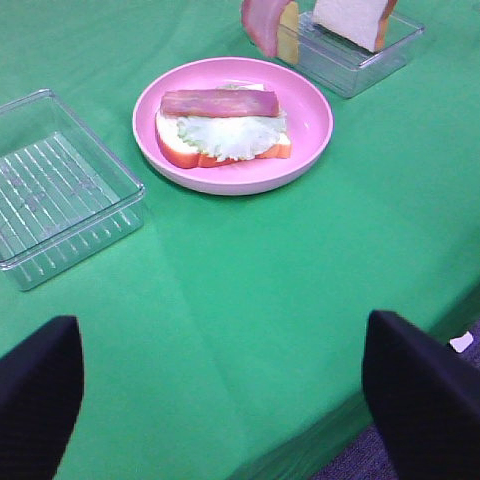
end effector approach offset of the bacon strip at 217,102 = 44.2 cm
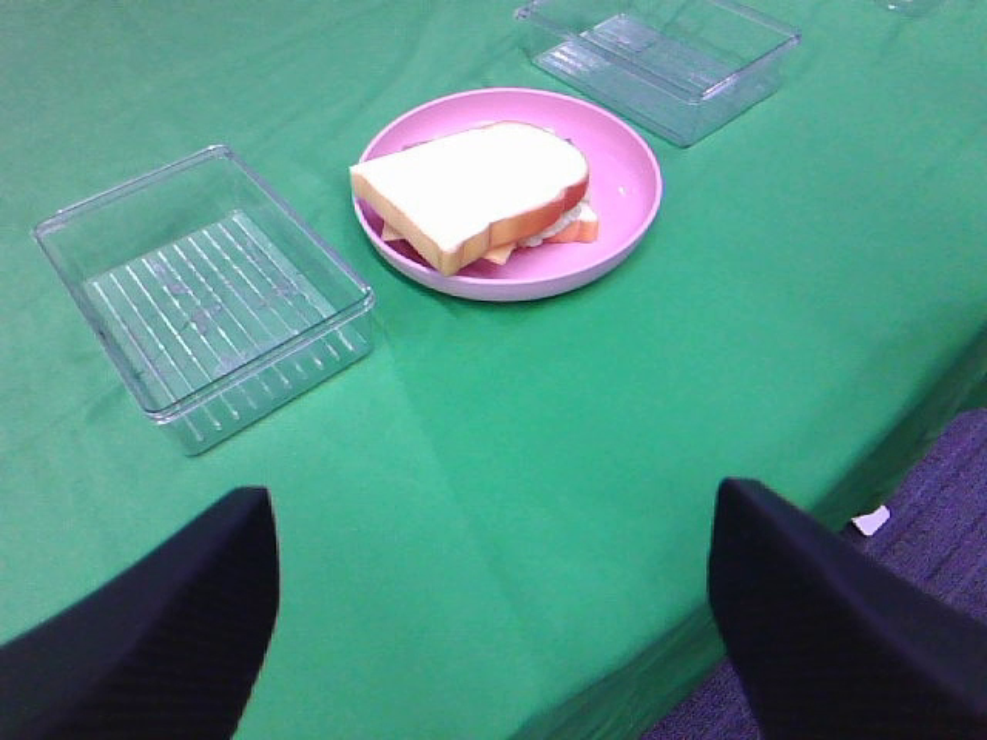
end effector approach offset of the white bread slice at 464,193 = 38.4 cm
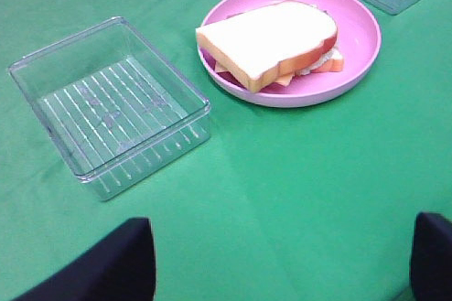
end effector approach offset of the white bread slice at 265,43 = 38.4 cm
